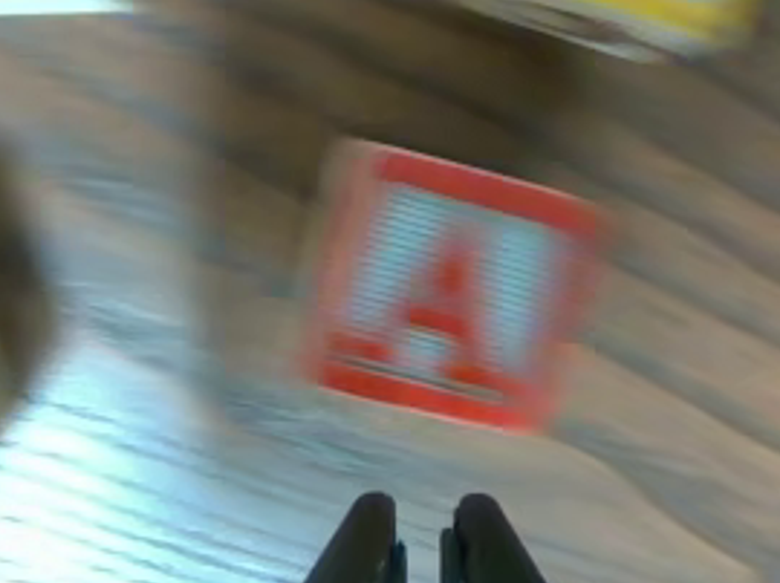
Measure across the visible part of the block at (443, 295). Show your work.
Actual span ≈ 2.9 cm
Edge pixels: (417, 407), (473, 168)
Span in the image = sqrt((473 - 417)^2 + (407 - 168)^2) = 245 px
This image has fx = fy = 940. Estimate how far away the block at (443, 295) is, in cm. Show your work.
Depth = focal length * actual span / span in the image = 940 * 2.9 / 245 = 11.1 cm
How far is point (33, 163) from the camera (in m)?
0.134
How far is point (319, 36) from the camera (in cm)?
13.7
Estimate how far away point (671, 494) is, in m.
0.151
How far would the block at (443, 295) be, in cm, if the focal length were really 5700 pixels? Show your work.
Depth = focal length * actual span / span in the image = 5700 * 2.9 / 245 = 67.5 cm
